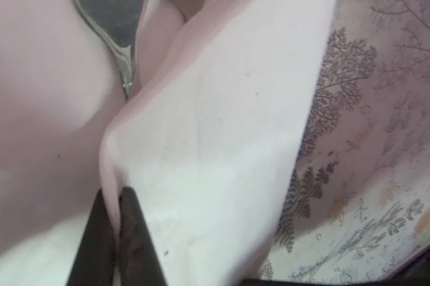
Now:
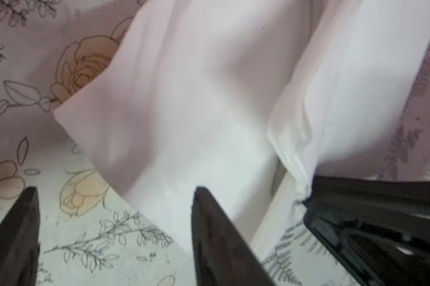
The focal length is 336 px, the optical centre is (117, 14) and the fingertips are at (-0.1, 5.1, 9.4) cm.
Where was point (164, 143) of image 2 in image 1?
out of view
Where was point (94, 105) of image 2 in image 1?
out of view
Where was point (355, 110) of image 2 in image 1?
[231, 216]
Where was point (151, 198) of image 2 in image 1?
out of view
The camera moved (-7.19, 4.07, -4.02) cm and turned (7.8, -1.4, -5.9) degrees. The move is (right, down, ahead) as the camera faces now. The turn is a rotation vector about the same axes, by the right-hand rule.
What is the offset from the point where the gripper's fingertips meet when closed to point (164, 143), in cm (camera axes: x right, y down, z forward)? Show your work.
Same point in image 1: out of view, so can't triangulate
Estimated depth ~ 11.6 cm
Right of the camera ~ 1.6 cm
Down from the camera ~ 4.2 cm
From the fingertips = (right, down, depth) - fingertips = (1.6, 4.2, 11.6) - (-0.1, 5.1, 9.4) = (1.7, -0.9, 2.2) cm
Would closing now pinch that exact spot? no
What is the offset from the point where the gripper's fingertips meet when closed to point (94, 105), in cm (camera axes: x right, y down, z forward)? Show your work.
Same point in image 1: out of view, so can't triangulate
Estimated depth ~ 10.0 cm
Right of the camera ~ -0.7 cm
Down from the camera ~ 2.5 cm
From the fingertips = (right, down, depth) - fingertips = (-0.7, 2.5, 10.0) - (-0.1, 5.1, 9.4) = (-0.6, -2.6, 0.6) cm
Would closing now pinch that exact spot? no
